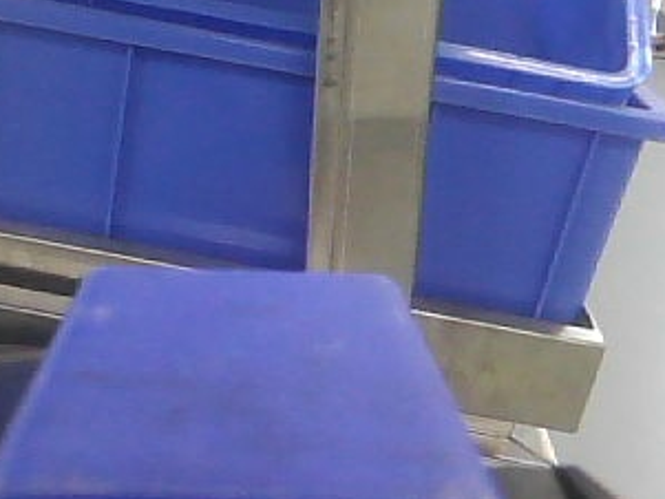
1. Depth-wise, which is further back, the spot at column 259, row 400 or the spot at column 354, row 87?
That's the spot at column 354, row 87.
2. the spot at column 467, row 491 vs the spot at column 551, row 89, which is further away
I'd go with the spot at column 551, row 89.
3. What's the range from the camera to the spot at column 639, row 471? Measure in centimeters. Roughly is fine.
Looks like 190cm.
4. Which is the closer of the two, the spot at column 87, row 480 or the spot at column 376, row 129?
The spot at column 87, row 480, by the look of it.
